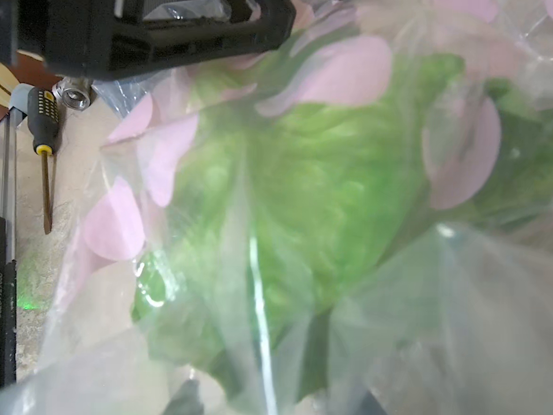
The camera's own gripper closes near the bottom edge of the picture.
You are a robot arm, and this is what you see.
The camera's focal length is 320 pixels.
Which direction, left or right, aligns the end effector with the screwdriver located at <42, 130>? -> left
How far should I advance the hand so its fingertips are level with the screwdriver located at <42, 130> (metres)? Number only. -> 0.272
